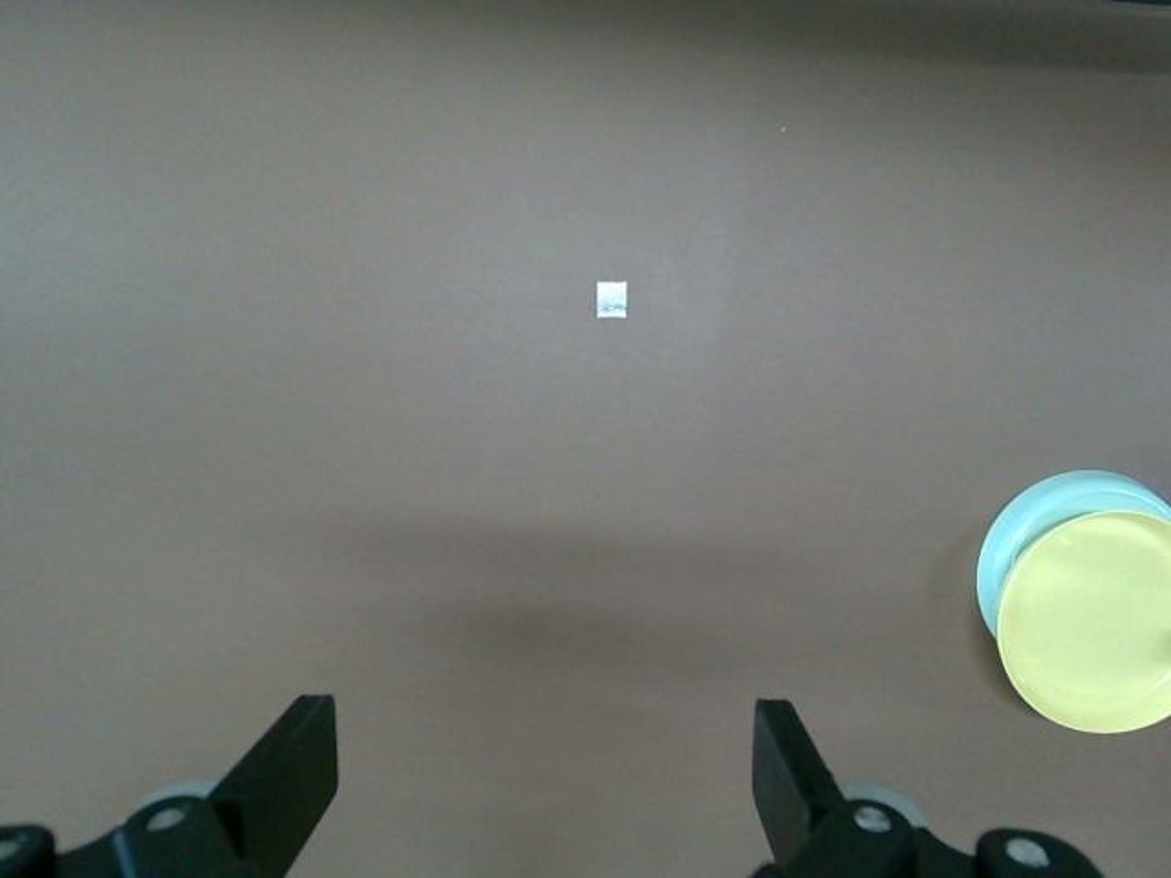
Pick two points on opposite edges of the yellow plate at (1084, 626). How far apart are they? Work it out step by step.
Real span ≈ 17.8 cm
Opposite edges: (1084, 516), (1084, 730)
Span in the image = 730 − 516 = 214 px
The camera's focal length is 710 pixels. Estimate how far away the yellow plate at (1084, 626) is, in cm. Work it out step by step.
Depth = focal length × real span / span in the image = 710 × 17.8 / 214 = 59.1 cm
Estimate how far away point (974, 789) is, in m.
0.619
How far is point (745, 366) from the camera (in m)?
0.589
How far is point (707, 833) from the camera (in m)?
0.622
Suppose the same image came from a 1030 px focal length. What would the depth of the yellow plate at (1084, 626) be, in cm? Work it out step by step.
Depth = focal length × real span / span in the image = 1030 × 17.8 / 214 = 85.7 cm
